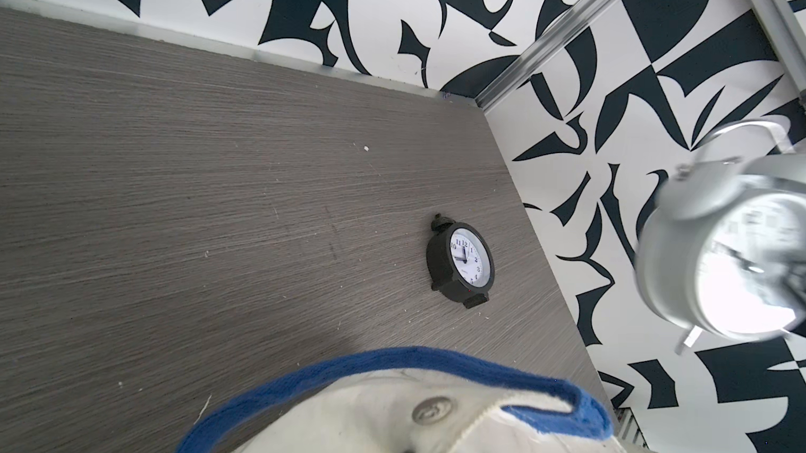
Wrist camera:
Query: need width of the black alarm clock at pixel column 460, row 266
Result: ~10.7 cm
